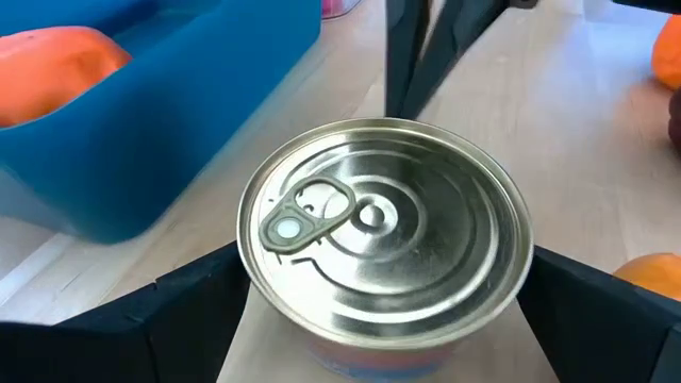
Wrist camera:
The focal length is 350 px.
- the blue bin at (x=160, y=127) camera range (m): 0.154
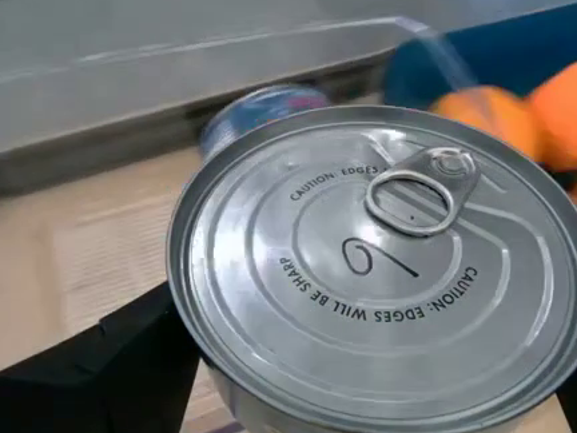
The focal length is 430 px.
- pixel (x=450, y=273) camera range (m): 0.077
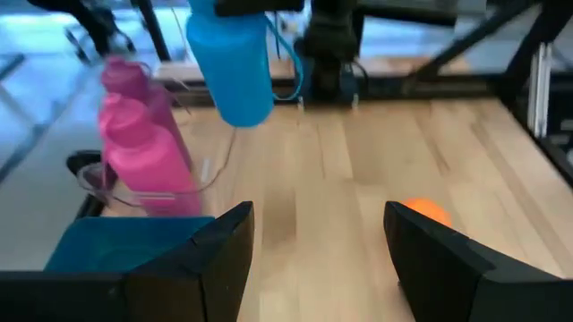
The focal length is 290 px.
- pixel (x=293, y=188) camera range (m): 0.452
